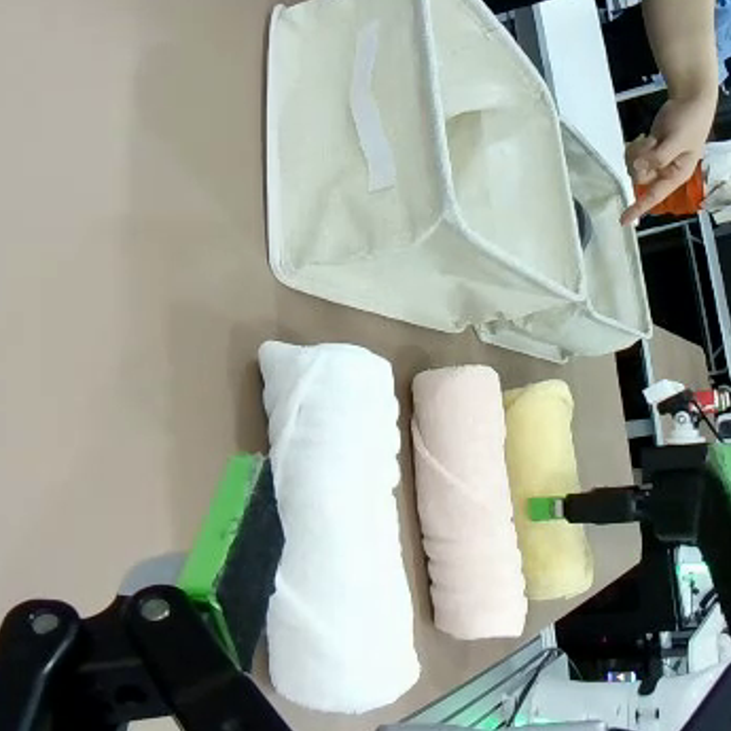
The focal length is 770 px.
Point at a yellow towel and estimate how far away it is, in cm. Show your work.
Position in the image: (539, 446)
Edge pixels: (534, 386), (560, 599)
Size in the image = sqrt((560 - 534)**2 + (599 - 386)**2) = 215 px
Real size ~ 20.6 cm
Distance from the camera = focal length * real size / size in the image = 770 * 20.6 / 215 = 73.8 cm
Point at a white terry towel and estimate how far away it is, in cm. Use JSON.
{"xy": [342, 615], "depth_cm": 36.6}
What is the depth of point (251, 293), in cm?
46.1
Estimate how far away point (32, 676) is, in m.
0.075
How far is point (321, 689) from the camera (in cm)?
35.1
